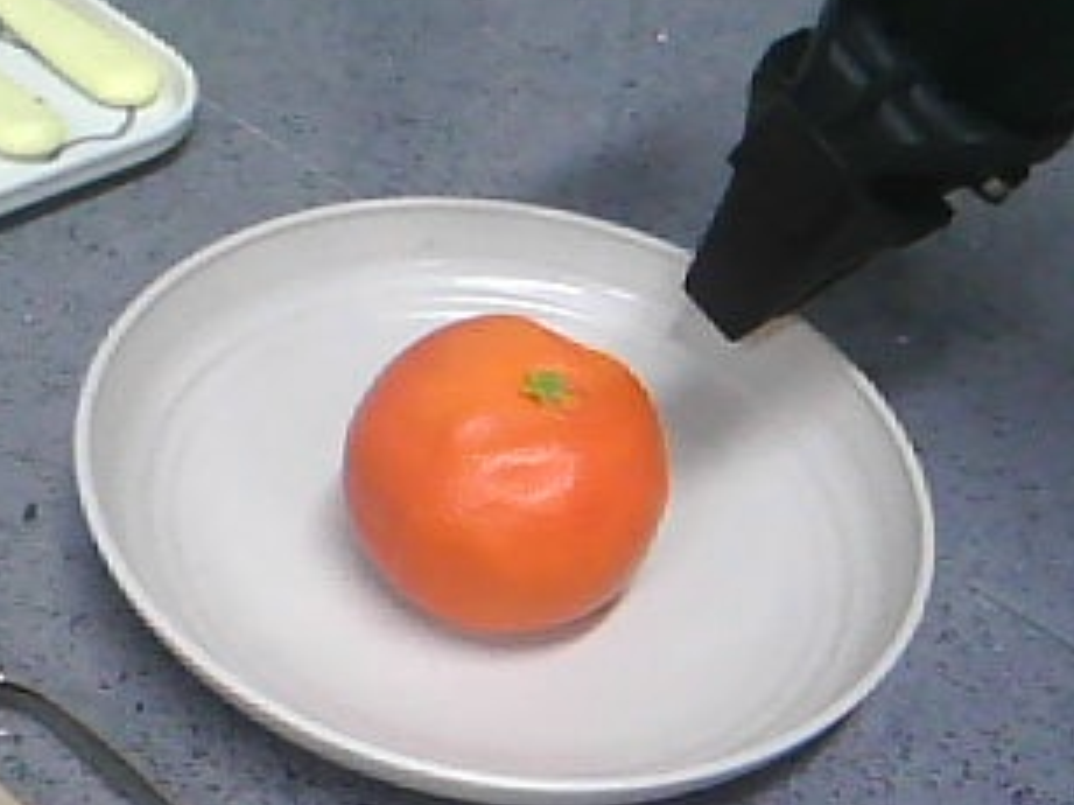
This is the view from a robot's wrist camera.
Q: What's the minimum gripper opening that fits around the orange at (509, 446) in centimeters? Round it. Spell it out.
A: Seven centimetres
Q: Determine the physical width of the plate at (771, 607). Measure in centimeters. Round it. Spell it out.
A: Nineteen centimetres
Q: Between the orange at (509, 446) and the plate at (771, 607), how far is it in centimeters? Round it. Spell it out.
A: Nine centimetres
Q: Report the depth value at the orange at (509, 446). Measure in centimeters. Round it. Spell it out.
A: Thirty-six centimetres
